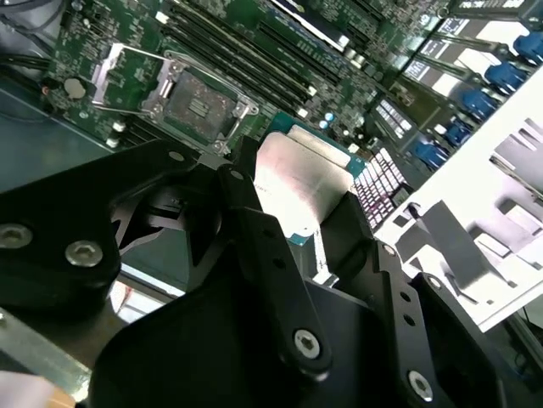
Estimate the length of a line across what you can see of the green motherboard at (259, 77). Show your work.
True size ≈ 34.0 cm
Edges: (46, 77), (392, 77)
Apparent size = 392 - 46 = 346 px
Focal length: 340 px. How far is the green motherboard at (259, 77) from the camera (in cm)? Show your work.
Distance = focal length × true size / apparent size = 340 × 34.0 / 346 = 33.4 cm
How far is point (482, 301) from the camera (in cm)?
28.6
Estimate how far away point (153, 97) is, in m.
0.33
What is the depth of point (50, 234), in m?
0.06
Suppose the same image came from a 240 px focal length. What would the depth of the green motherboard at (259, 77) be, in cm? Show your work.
Distance = focal length × true size / apparent size = 240 × 34.0 / 346 = 23.6 cm
